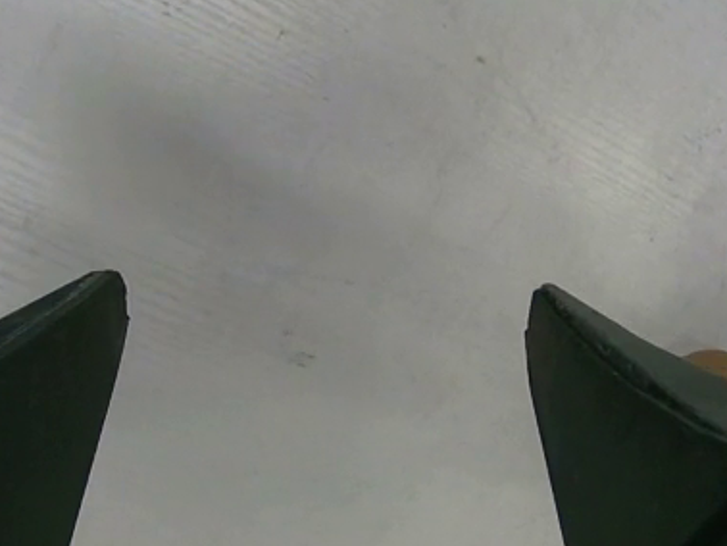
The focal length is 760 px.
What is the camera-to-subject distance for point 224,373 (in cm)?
28.4

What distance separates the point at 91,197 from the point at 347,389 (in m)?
0.122

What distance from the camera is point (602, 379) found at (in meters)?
0.105

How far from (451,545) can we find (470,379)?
3.16 inches

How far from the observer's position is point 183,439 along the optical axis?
0.945ft

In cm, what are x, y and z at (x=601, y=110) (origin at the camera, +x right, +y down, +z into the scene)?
(9.4, -6.5, 29.7)

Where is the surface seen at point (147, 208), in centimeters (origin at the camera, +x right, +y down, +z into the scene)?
(-7.4, -2.2, 25.5)

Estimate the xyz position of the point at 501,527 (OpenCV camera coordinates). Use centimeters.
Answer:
(6.2, 11.4, 35.1)

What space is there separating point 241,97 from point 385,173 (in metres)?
0.060

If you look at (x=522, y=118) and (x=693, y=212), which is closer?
(x=522, y=118)

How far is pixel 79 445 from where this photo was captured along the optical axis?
0.424 feet

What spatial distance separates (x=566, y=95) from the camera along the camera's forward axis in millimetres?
290

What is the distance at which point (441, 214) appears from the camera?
0.290 meters

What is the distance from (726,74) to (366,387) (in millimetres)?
197

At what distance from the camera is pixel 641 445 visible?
0.304 ft

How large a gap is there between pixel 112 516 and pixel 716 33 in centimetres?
30.4

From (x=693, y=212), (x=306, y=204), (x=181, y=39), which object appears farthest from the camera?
(x=693, y=212)

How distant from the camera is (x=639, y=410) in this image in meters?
0.092

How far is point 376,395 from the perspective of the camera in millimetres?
308

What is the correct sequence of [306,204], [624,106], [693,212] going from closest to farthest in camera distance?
1. [306,204]
2. [624,106]
3. [693,212]

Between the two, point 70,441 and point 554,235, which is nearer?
point 70,441

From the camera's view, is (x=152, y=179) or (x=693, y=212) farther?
(x=693, y=212)

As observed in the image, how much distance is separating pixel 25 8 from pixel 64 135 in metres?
0.041
